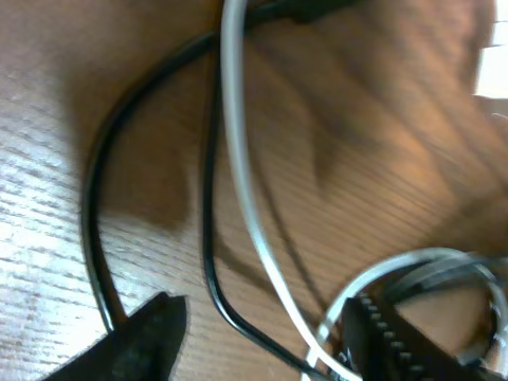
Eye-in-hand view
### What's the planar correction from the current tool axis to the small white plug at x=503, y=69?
Right 100 millimetres, up 55 millimetres.

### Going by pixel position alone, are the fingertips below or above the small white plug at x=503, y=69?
Below.

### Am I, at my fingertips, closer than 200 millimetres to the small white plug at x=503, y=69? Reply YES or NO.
YES.

